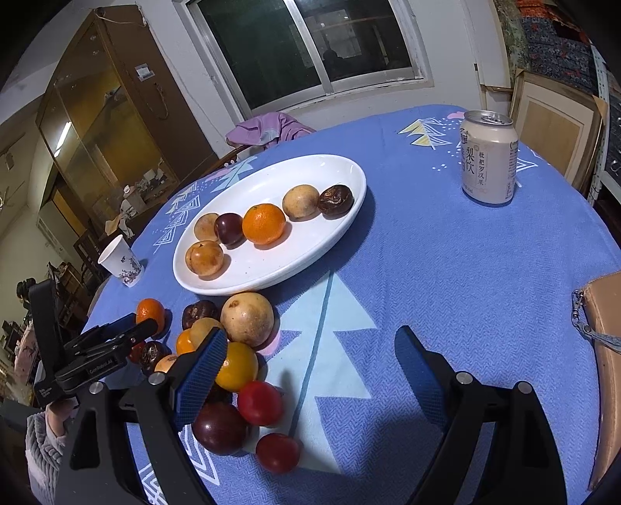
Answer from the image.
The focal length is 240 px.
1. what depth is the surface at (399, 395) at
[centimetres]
12.5
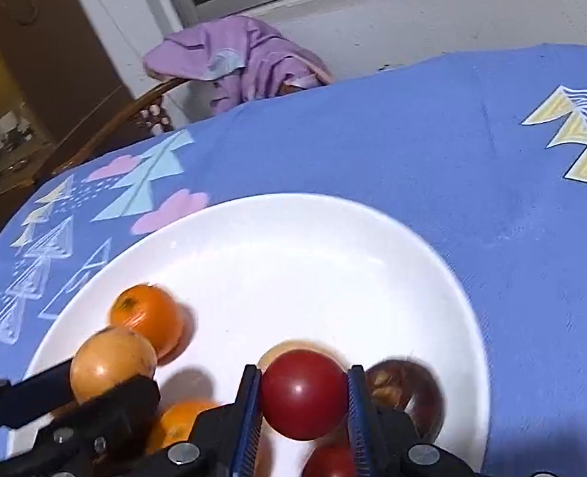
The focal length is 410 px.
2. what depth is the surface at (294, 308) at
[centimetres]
21.9
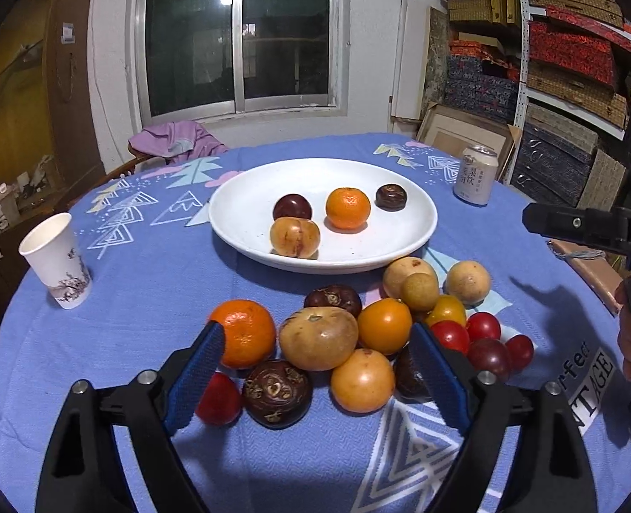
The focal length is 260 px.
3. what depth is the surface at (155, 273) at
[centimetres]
23.4
